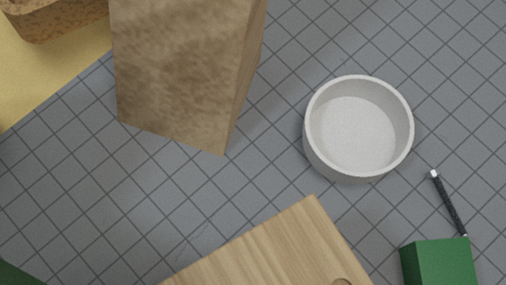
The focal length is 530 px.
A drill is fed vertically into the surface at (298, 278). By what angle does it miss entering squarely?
Around 0°

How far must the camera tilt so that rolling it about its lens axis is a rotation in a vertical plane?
Around 70°

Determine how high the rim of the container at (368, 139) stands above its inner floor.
Around 0.7 inches

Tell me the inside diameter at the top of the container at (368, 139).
Around 1.7 inches

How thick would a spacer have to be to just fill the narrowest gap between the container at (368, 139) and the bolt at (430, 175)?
Around 0.6 inches

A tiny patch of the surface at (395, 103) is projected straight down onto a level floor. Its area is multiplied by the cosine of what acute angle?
Around 88°

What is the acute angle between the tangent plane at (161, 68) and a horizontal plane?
Around 70°

